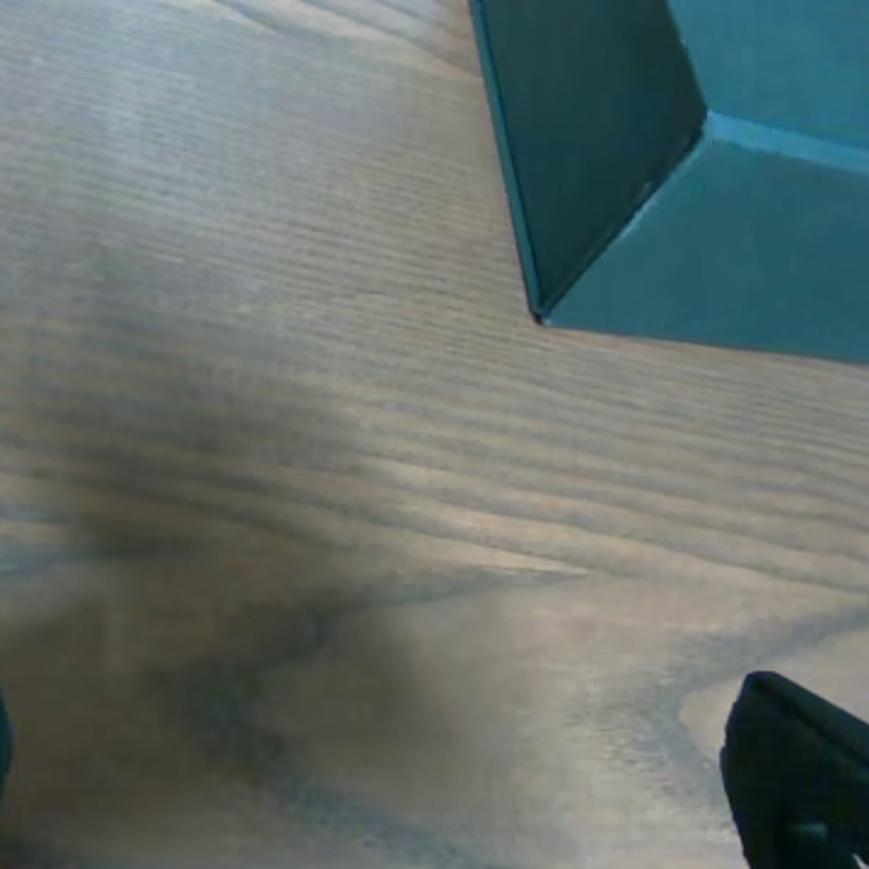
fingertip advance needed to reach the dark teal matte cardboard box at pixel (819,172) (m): 0.129
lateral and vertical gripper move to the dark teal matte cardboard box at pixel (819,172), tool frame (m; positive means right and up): [0.113, 0.046]
